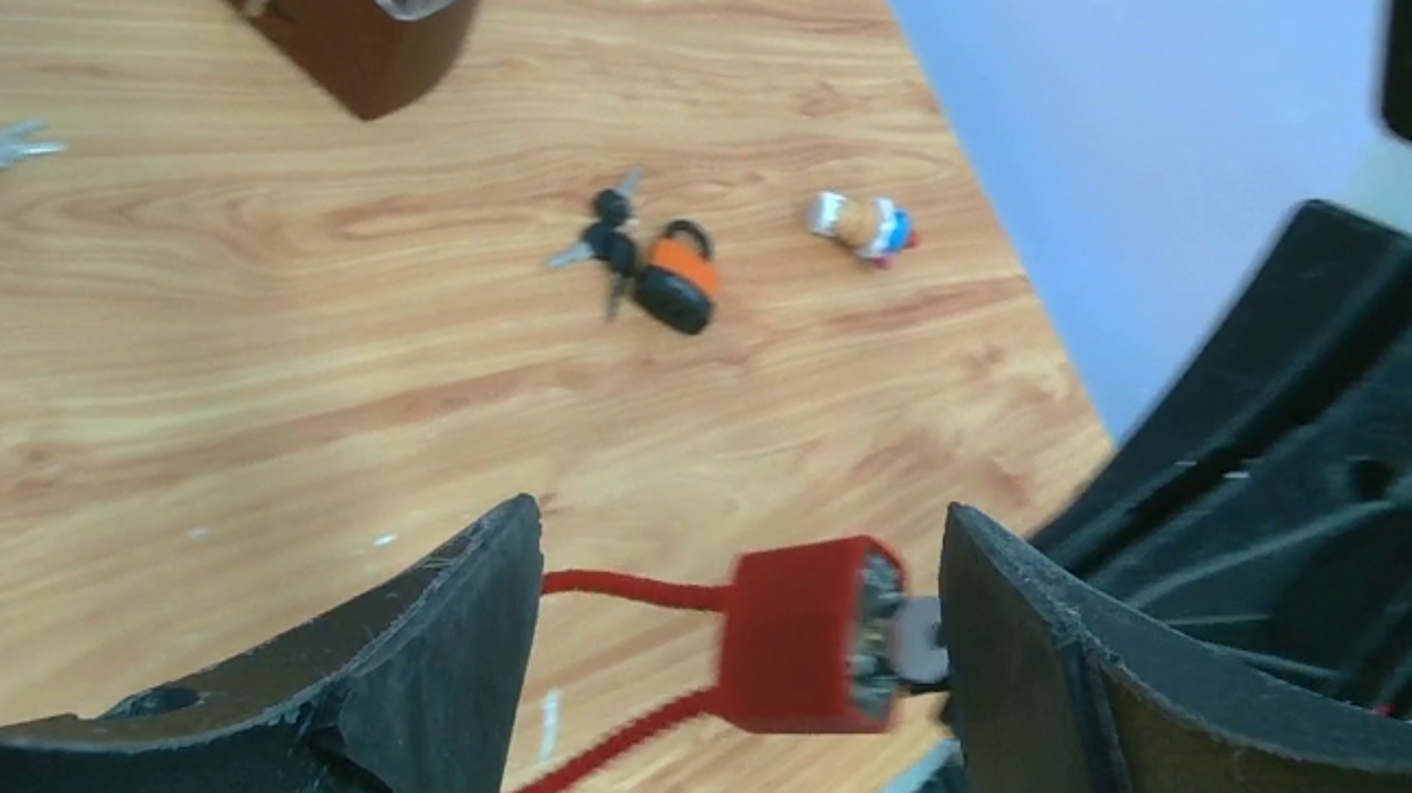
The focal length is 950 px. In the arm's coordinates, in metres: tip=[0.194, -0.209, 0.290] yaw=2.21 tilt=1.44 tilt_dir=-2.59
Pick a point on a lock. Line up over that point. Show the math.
Lock: pixel (676, 279)
Where the gripper would land: (320, 769)
Gap right in the picture ≈ 0.122 m
Gap up in the picture ≈ 0.265 m
Picture right, in the arm's axes = (cos(yaw), sin(yaw)) = (cos(2.21), sin(2.21)) = (-0.597, 0.803)
Picture up, in the arm's axes = (-sin(yaw), cos(yaw)) = (-0.803, -0.597)
Move = gap right × picture right + gap up × picture up = 0.122 × (-0.597, 0.803) + 0.265 × (-0.803, -0.597) = (-0.286, -0.060) m
New position = tip + move = (0.194, -0.209) + (-0.286, -0.060) = (-0.092, -0.269) m
Distance to move = √((-0.286)² + (-0.060)²) = 0.292 m
Already lined up (within 0.02 m)? 0.292 ≥ 0.02, so no
